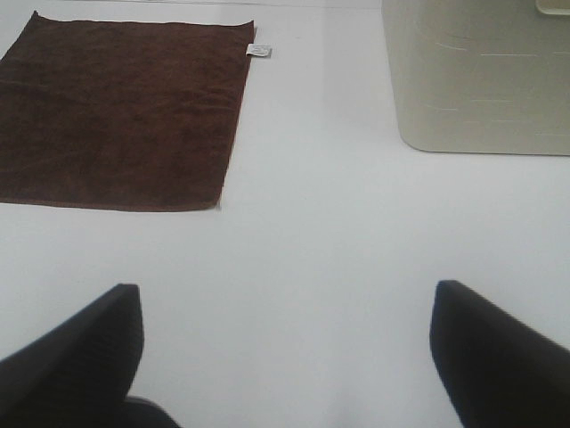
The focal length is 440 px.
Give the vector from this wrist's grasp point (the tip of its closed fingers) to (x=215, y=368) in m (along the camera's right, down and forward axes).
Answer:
(-0.054, 0.098, 0.222)

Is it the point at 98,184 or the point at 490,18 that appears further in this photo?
the point at 98,184

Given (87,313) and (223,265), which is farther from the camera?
(223,265)

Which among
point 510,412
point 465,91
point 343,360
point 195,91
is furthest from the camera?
point 195,91

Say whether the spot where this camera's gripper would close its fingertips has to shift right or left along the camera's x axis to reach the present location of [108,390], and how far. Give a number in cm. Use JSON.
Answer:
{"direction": "left", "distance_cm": 3.9}

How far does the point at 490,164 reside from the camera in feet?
1.542

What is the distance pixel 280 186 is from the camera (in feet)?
1.497

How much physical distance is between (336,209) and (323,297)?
0.095 m

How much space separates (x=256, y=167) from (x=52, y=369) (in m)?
0.402

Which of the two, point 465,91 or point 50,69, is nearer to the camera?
point 465,91

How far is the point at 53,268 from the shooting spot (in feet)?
1.315

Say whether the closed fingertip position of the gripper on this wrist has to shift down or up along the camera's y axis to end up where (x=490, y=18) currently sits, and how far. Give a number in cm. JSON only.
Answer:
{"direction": "up", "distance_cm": 17.0}

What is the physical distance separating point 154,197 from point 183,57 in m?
0.230

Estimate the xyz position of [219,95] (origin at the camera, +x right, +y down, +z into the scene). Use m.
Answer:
(-0.079, -0.124, 0.540)

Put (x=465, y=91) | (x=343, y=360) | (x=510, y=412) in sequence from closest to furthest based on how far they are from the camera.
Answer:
(x=510, y=412), (x=343, y=360), (x=465, y=91)

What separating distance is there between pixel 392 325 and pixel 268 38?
17.10 inches

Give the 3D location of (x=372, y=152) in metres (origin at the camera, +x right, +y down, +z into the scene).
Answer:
(0.095, -0.051, 0.485)

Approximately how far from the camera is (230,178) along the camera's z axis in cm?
46.4

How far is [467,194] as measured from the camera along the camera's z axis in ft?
1.459

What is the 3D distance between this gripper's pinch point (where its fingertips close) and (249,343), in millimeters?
249

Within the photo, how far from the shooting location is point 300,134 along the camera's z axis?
0.506m

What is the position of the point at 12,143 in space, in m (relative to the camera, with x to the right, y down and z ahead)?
(-0.298, -0.061, 0.493)

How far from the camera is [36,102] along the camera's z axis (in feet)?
1.746

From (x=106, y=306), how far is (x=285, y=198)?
1.147 feet

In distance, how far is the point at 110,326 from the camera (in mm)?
99

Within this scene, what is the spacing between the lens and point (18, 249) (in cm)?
41.4

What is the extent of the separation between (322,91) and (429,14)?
20.0cm
